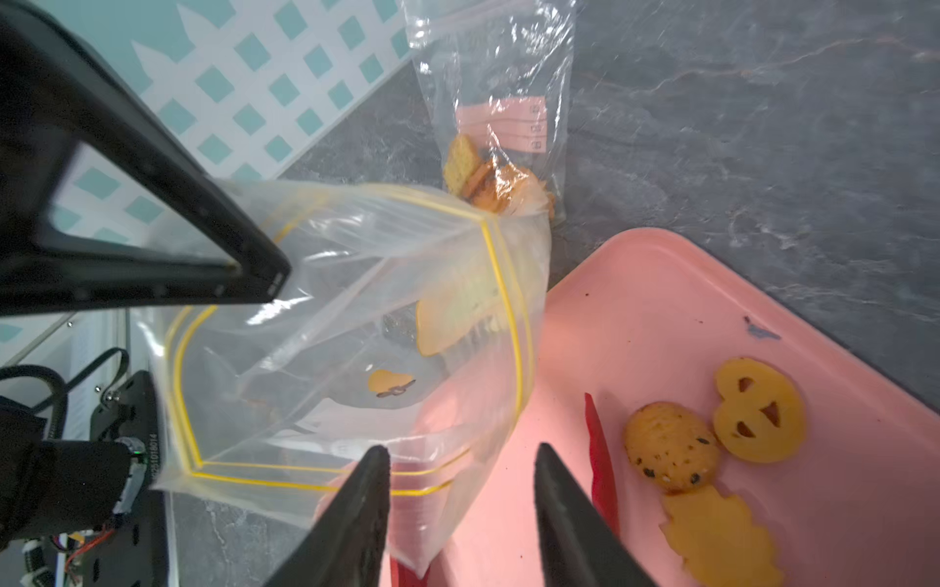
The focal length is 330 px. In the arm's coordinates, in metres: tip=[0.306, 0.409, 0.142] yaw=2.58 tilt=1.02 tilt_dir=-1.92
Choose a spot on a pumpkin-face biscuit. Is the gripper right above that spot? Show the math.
Pumpkin-face biscuit: pixel (758, 411)
Going straight down, the gripper lands at: (528, 479)
Offset right in the image ≈ 0.121 m
Offset up in the image ≈ 0.029 m
Image right, in the arm's axes = (cos(yaw), sin(yaw)) = (cos(2.58), sin(2.58)) = (-0.846, 0.533)
Image up, in the arm's axes = (-sin(yaw), cos(yaw)) = (-0.533, -0.846)
Move = offset right × image right + offset up × image up = 0.121 × (-0.846, 0.533) + 0.029 × (-0.533, -0.846) = (-0.118, 0.040) m
Goal = tip + move = (0.306, 0.409) + (-0.118, 0.040) = (0.188, 0.449) m
Distance to move = √((-0.118)² + 0.040²) = 0.125 m
Lined up (within 0.02 m)? 0.125 ≥ 0.02, so no
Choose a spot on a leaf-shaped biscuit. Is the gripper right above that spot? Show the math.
Leaf-shaped biscuit: pixel (722, 538)
Going straight down, the gripper lands at: (528, 479)
Offset right in the image ≈ 0.088 m
Offset up in the image ≈ -0.021 m
Image right, in the arm's axes = (cos(yaw), sin(yaw)) = (cos(2.58), sin(2.58)) = (-0.846, 0.533)
Image up, in the arm's axes = (-sin(yaw), cos(yaw)) = (-0.533, -0.846)
Move = offset right × image right + offset up × image up = 0.088 × (-0.846, 0.533) + (-0.021) × (-0.533, -0.846) = (-0.063, 0.065) m
Goal = tip + move = (0.306, 0.409) + (-0.063, 0.065) = (0.243, 0.474) m
Distance to move = √((-0.063)² + 0.065²) = 0.091 m
Lined up (within 0.02 m)? 0.091 ≥ 0.02, so no
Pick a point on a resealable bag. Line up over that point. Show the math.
Resealable bag: pixel (503, 86)
Going straight down, the gripper lands at: (528, 479)
Offset right in the image ≈ 0.014 m (measured parallel to the ground, though from here the point appears left of the landing spot)
Offset up in the image ≈ 0.231 m
Image right, in the arm's axes = (cos(yaw), sin(yaw)) = (cos(2.58), sin(2.58)) = (-0.846, 0.533)
Image up, in the arm's axes = (-sin(yaw), cos(yaw)) = (-0.533, -0.846)
Move = offset right × image right + offset up × image up = 0.014 × (-0.846, 0.533) + 0.231 × (-0.533, -0.846) = (-0.135, -0.188) m
Goal = tip + move = (0.306, 0.409) + (-0.135, -0.188) = (0.171, 0.221) m
Distance to move = √((-0.135)² + (-0.188)²) = 0.231 m
Lined up to begin with (within 0.02 m)? 0.231 ≥ 0.02, so no
